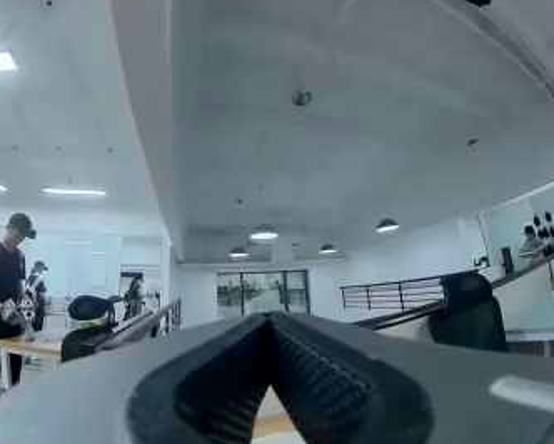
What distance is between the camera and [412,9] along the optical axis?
1891 millimetres

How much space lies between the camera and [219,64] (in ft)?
8.228

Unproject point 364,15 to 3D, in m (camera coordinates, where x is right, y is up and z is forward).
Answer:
(0.933, 2.061, 2.014)

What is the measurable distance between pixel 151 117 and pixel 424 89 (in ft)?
11.995

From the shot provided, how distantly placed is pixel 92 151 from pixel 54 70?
199.6 centimetres

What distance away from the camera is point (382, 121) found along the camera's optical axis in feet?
12.478

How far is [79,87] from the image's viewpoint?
2532 millimetres

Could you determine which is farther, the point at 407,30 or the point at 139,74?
the point at 407,30

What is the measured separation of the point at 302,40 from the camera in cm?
231.6

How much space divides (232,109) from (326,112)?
138.6cm

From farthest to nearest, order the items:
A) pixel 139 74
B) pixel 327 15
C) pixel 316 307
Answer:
pixel 316 307 → pixel 327 15 → pixel 139 74

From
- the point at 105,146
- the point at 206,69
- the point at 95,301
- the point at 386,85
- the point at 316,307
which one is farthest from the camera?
the point at 316,307

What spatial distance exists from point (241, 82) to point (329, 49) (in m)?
1.144

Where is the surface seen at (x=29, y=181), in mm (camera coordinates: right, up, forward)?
(-5759, 794, 4312)

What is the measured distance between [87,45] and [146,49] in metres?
2.291

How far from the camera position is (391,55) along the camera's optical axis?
2536 millimetres

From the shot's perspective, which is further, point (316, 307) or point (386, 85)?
point (316, 307)

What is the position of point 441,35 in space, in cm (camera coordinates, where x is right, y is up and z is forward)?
(195.4, 208.0, 218.3)

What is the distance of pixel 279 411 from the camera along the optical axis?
0.829 metres

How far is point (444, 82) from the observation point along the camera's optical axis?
9.681 feet

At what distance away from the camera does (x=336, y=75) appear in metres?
2.850

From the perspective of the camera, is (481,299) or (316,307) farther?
(316,307)

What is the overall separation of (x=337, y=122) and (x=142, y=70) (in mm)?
3360
